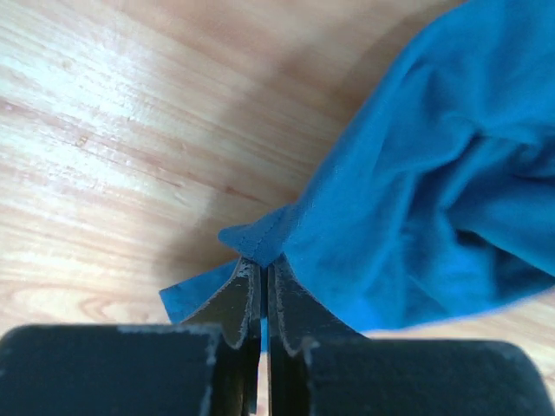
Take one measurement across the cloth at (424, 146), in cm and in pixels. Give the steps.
Real size ≈ 14.6 cm
Endpoints: (424, 29), (424, 323)
Apparent size = 323 - 29 = 294 px
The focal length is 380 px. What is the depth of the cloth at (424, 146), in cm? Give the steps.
Distance from the camera = focal length · real size / apparent size = 380 · 14.6 / 294 = 18.9 cm
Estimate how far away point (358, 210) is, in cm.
17.9
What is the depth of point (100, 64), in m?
0.137
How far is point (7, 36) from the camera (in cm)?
12.7
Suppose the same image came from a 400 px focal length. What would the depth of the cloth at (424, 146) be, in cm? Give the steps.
Distance from the camera = focal length · real size / apparent size = 400 · 14.6 / 294 = 19.9 cm
